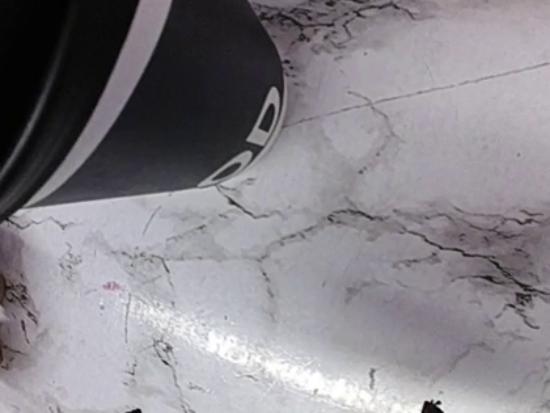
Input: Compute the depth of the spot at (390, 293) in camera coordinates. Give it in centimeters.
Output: Estimated at 14.6 cm.
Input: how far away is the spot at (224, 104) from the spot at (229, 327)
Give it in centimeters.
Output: That's roughly 9.4 cm.
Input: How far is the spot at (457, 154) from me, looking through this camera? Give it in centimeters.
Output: Roughly 13.8 cm from the viewpoint.
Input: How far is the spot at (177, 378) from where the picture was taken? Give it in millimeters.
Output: Somewhere near 172 mm.
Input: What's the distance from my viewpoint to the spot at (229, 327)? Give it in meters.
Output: 0.165 m from the camera.
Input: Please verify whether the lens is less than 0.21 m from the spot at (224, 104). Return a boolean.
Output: True
